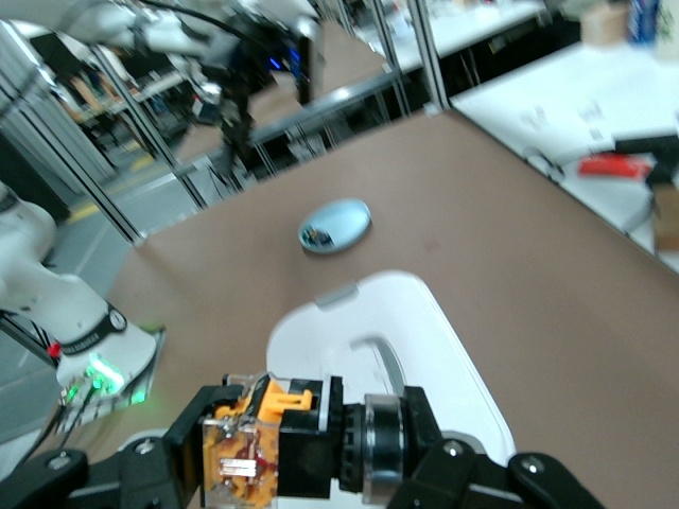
**How much greater is the camera distance to the surface at 489,151 than to the surface at 239,469?**
35.5 inches

**How much greater is the camera distance to the surface at 585,190 than to the surface at 556,414?**
11.3 inches

**How much greater is the camera distance to the surface at 541,310 than to the surface at 285,416?**
19.7 inches

**The surface at 101,32 — depth?**
21.5 inches

**What's the spatial distance between the surface at 541,310 and the surface at 585,190?**
12.5 inches

